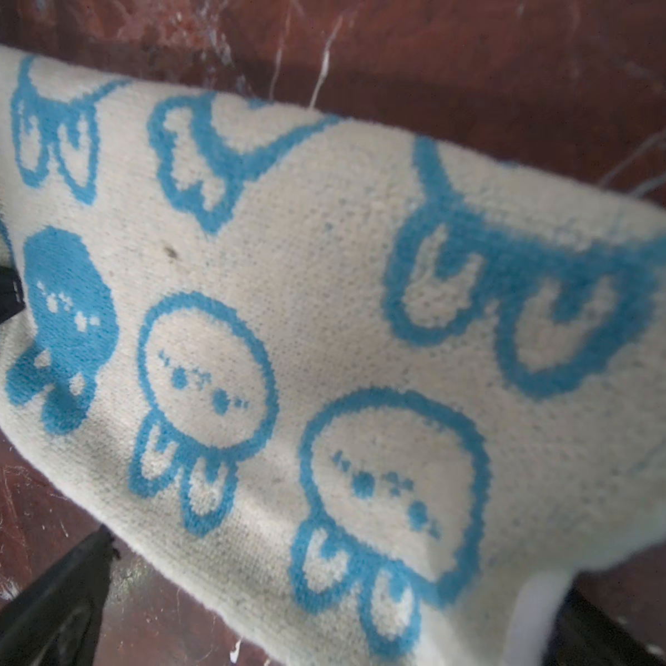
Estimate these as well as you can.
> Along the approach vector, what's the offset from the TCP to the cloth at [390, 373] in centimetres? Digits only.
0.6
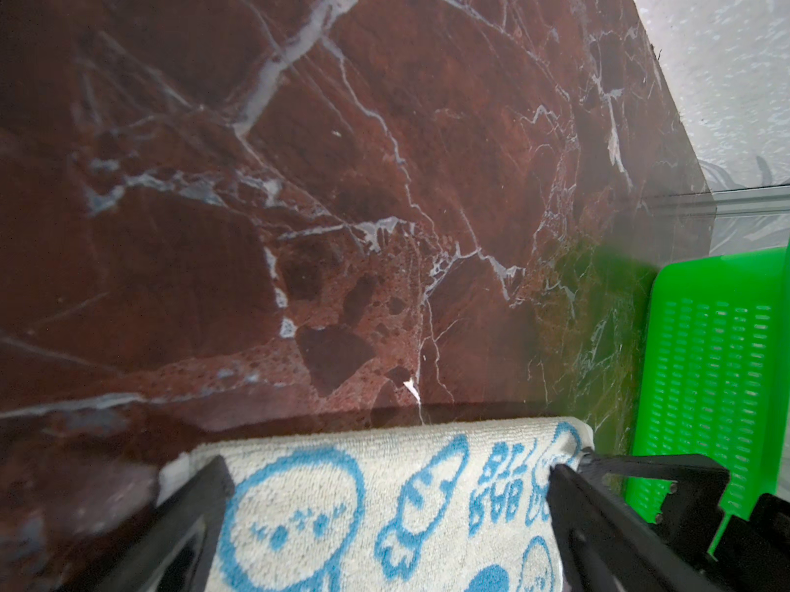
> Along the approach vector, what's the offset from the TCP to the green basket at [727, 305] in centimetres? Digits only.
18.4
